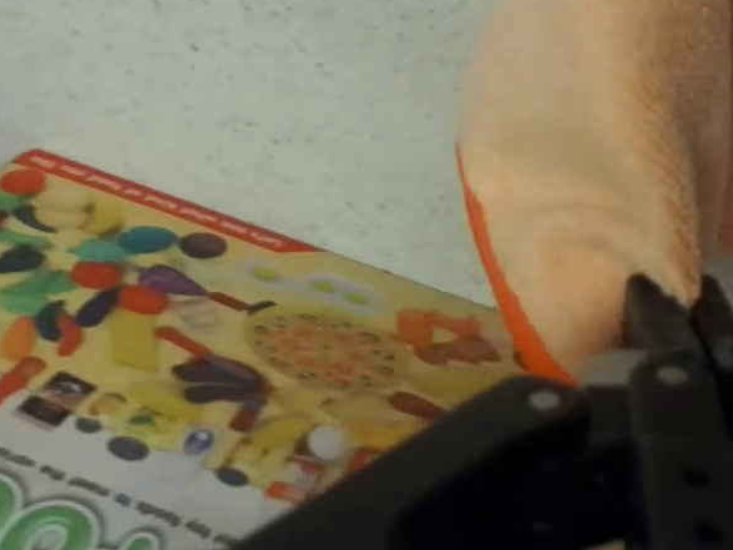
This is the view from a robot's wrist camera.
viewer distance to the surface at <582, 46> (mm) ... 179
depth of the surface at <232, 378> (mm) ... 284
depth to the surface at <21, 288> (mm) ... 307
relative depth the surface at <324, 276> wrt the surface at <213, 412> (mm) ... 53
the surface at <195, 292> depth (mm) ... 312
the surface at <137, 319> distance to camera (mm) ... 301
